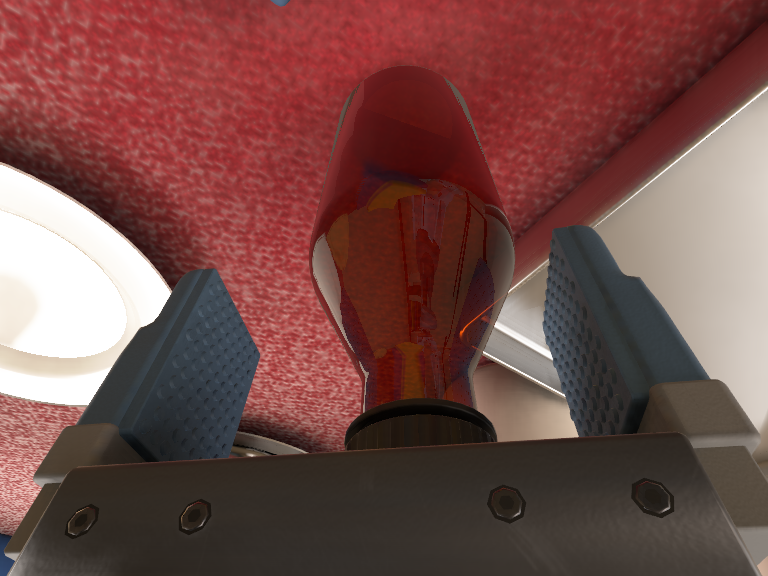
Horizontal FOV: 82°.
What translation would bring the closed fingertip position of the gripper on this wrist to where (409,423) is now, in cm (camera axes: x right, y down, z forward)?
(0.4, 2.1, -5.1)

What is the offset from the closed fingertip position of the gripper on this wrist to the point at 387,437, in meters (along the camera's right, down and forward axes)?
(0.000, 0.023, -0.051)

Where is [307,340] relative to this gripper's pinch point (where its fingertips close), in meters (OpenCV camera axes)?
(-0.056, 0.035, 0.190)

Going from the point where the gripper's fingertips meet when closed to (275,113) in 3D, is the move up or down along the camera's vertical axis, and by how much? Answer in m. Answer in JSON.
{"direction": "up", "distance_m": 0.087}

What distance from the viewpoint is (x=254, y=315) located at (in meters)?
0.305

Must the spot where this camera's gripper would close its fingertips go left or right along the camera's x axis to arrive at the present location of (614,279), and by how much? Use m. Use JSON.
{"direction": "right", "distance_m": 0.048}

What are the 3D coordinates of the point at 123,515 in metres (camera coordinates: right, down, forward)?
(-0.038, 0.033, 0.065)

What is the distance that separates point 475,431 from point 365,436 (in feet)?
0.067

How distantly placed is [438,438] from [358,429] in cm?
1.8

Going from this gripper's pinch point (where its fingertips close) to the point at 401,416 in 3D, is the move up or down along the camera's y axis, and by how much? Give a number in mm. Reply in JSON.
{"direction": "down", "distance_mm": 20}

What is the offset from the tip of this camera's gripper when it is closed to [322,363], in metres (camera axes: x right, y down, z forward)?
(-0.048, 0.054, 0.208)

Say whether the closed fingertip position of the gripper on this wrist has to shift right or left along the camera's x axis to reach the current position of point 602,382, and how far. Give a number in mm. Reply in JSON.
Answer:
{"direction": "right", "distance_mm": 42}

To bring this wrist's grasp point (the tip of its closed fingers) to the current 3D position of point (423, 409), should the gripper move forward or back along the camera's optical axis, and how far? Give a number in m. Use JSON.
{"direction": "back", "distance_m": 0.048}

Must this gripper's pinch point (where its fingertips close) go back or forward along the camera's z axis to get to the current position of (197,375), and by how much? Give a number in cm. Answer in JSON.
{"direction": "back", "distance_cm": 2.1}

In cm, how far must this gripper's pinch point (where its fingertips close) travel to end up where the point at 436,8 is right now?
13.1

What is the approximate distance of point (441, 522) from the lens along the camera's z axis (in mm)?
57

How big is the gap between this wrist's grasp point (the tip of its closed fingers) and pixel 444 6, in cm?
13.2

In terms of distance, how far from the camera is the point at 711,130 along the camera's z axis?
17.9 cm

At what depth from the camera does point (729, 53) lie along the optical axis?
19.0 cm
